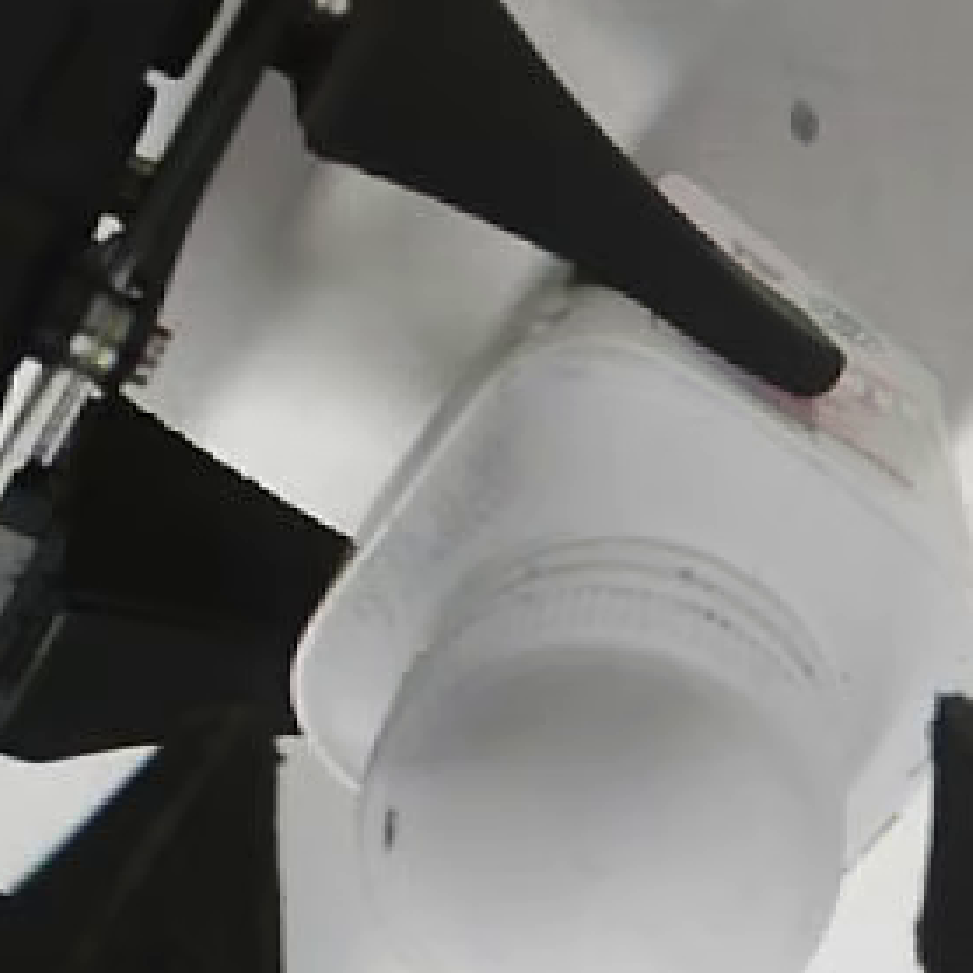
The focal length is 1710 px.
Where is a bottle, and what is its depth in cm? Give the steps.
Pixel: (698, 481)
Edge pixels: (406, 466), (875, 838)
Apparent size = sqrt((875 - 406)^2 + (838 - 466)^2) = 599 px
Real size ≈ 5.6 cm
Depth = focal length * real size / apparent size = 1710 * 5.6 / 599 = 16.0 cm
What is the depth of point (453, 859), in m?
0.13
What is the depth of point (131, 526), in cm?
18.7
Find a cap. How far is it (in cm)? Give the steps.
Pixel: (603, 866)
Edge pixels: (362, 801), (841, 801)
Apparent size = 841 - 362 = 479 px
Real size ≈ 3.7 cm
Depth = focal length * real size / apparent size = 1710 * 3.7 / 479 = 13.2 cm
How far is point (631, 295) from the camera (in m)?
0.18
